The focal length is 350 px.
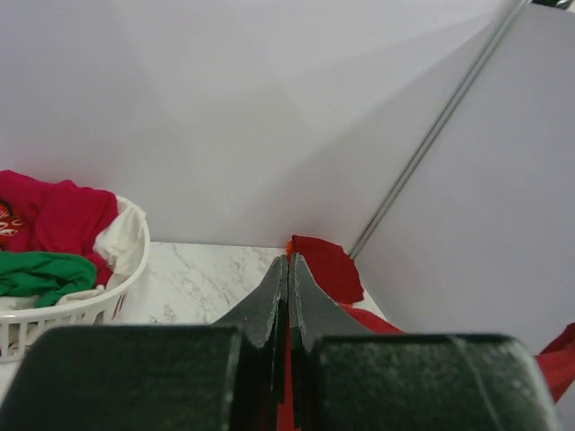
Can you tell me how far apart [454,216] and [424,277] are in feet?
0.683

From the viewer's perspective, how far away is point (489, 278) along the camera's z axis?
36.08 inches

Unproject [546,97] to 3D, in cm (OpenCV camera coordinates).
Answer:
(61.3, -28.9, 83.9)

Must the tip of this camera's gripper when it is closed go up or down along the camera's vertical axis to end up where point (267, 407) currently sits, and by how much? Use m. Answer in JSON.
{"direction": "down", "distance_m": 0.017}

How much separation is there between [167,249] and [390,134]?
724 mm

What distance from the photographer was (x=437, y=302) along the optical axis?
1034 mm

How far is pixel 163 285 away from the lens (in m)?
0.855

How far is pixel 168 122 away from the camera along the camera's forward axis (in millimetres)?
778

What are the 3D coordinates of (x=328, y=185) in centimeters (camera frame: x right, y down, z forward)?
(11.1, -9.8, 109.1)

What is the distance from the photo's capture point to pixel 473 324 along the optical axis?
941mm

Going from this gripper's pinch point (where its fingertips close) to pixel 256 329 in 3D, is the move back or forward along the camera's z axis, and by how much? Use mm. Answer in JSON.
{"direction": "back", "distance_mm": 76}

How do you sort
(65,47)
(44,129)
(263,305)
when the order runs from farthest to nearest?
1. (44,129)
2. (65,47)
3. (263,305)

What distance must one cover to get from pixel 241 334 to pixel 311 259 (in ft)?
3.454

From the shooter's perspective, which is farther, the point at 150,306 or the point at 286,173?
the point at 286,173

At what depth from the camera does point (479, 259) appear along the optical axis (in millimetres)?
942

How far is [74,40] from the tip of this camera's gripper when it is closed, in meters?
0.695

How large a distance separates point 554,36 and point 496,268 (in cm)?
58.2

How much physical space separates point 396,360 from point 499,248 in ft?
3.330

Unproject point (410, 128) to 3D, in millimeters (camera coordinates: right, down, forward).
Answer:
(358, -269, 1069)

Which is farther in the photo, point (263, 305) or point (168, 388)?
point (263, 305)

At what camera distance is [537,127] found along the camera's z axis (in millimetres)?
849

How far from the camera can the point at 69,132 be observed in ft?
2.337

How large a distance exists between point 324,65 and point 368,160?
352 mm

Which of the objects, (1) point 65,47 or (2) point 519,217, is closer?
(1) point 65,47

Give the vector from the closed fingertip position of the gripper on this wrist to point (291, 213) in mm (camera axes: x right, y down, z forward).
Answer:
(-1, -31, 958)

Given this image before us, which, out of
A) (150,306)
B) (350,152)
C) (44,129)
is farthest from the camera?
(350,152)

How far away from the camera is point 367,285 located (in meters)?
1.277
